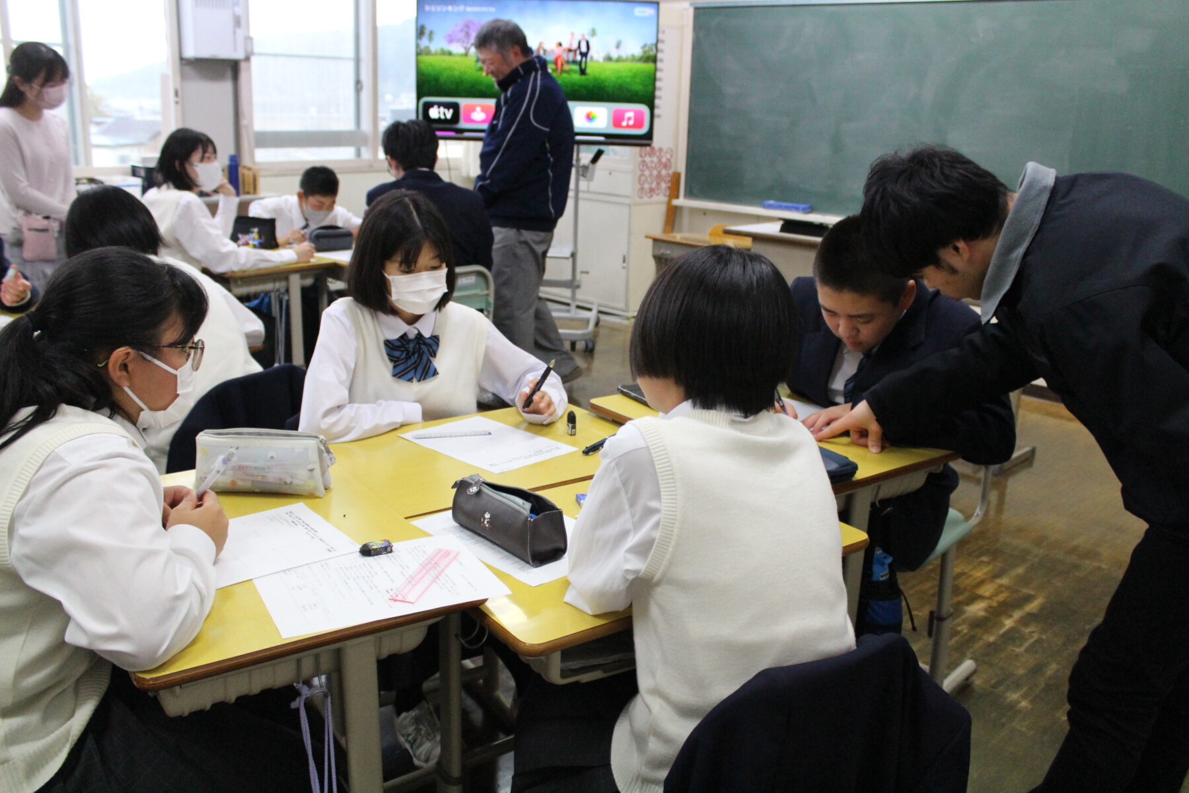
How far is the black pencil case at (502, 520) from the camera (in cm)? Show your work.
Opposite edges: (453, 484), (566, 548)
True span ≈ 21.5 cm
Span in pixels = √((566 - 453)² + (548 - 484)²) = 130 px
Focal length ≈ 930 px
Distance = focal length · true span / span in pixels = 930 · 21.5 / 130 = 153.8 cm
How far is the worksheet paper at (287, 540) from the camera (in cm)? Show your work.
Opposite edges: (216, 582), (357, 543)
True span ≈ 24.2 cm
Span in pixels = √((357 - 216)² + (582 - 543)²) = 146 px
Distance = focal length · true span / span in pixels = 930 · 24.2 / 146 = 154.2 cm
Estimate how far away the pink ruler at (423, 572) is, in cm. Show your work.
Opposite edges: (452, 549), (399, 602)
True span ≈ 11.4 cm
Span in pixels = √((452 - 399)² + (602 - 549)²) = 75 px
Distance = focal length · true span / span in pixels = 930 · 11.4 / 75 = 141.4 cm
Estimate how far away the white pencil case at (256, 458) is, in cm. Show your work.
Opposite edges: (195, 456), (334, 462)
True span ≈ 25.3 cm
Span in pixels = √((334 - 195)² + (462 - 456)²) = 139 px
Distance = focal length · true span / span in pixels = 930 · 25.3 / 139 = 169.3 cm
